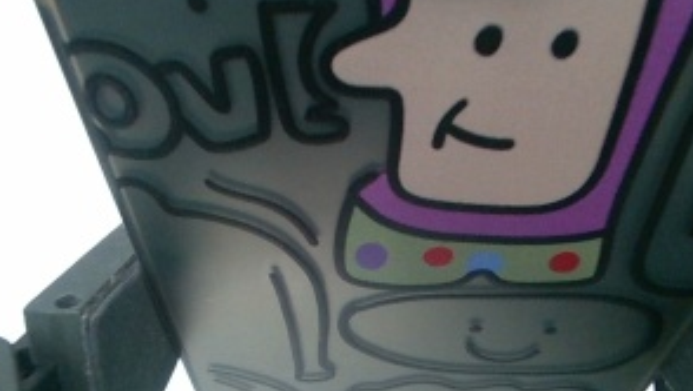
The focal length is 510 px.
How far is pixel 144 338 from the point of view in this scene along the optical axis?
2.95 inches

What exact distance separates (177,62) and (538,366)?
0.07 metres

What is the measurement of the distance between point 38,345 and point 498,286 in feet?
0.19

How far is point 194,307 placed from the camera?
0.240 ft

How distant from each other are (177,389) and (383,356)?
10.8 centimetres

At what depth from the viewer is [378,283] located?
6.6 centimetres

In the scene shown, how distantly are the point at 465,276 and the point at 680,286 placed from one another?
26 millimetres

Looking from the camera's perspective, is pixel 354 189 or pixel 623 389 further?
pixel 623 389

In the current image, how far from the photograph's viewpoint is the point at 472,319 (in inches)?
2.76

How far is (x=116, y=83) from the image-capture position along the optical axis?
51 mm

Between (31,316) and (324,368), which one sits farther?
(324,368)

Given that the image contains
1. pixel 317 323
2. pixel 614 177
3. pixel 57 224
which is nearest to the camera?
pixel 614 177

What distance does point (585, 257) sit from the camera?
6.0 centimetres

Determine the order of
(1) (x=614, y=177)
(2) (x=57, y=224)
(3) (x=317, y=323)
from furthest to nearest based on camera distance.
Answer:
1. (2) (x=57, y=224)
2. (3) (x=317, y=323)
3. (1) (x=614, y=177)

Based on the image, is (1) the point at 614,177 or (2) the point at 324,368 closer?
(1) the point at 614,177

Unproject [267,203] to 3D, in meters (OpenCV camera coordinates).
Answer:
(-0.009, 0.001, 0.059)

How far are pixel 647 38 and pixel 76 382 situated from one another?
0.07 m

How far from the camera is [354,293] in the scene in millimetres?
68

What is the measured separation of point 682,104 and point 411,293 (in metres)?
0.04

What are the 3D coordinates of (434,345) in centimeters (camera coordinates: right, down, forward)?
(1.3, 2.2, 7.5)

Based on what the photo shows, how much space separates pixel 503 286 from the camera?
2.56 inches

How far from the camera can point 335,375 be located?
0.08m

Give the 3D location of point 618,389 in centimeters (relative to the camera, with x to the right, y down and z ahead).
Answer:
(4.3, 3.1, 7.9)
